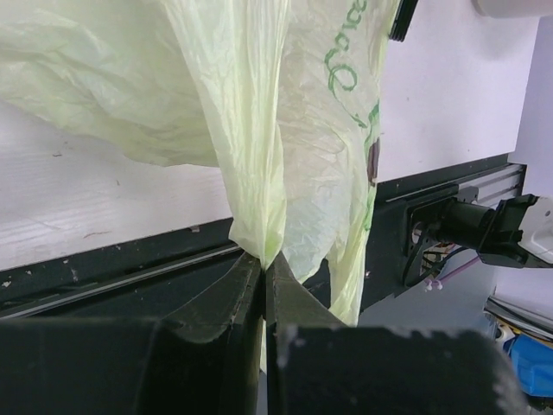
> Which is farther away in this picture, pixel (55,191) or pixel (422,309)?
pixel (422,309)
> Which has the larger depth value, pixel (499,277) or pixel (158,344)?
pixel (499,277)
> At what distance from the camera does pixel (422,239) appear? Measure in inches. Just the number.
20.0
